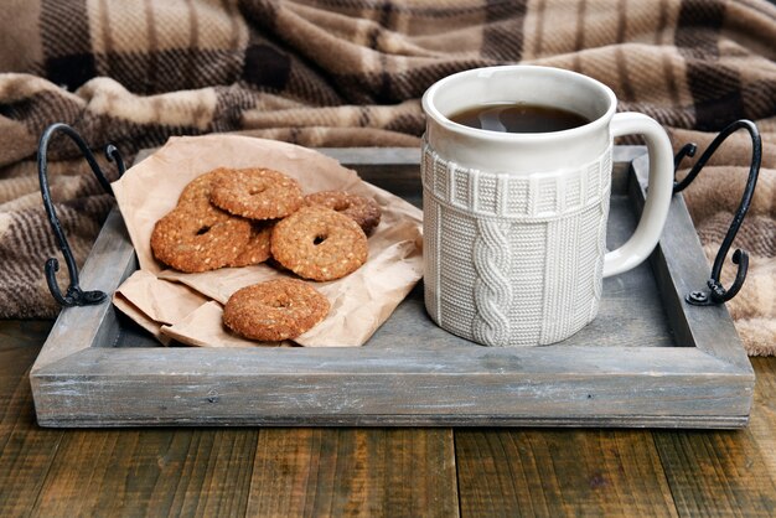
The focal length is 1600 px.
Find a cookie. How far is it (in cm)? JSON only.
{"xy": [275, 310], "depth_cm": 77.4}
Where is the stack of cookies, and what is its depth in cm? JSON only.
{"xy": [260, 237], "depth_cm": 85.0}
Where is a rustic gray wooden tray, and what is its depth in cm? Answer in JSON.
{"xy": [422, 356], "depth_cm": 73.5}
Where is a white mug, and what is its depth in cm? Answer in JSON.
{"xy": [528, 207], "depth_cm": 73.4}
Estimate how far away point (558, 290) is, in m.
0.761
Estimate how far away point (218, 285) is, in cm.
82.5
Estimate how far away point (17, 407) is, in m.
0.775
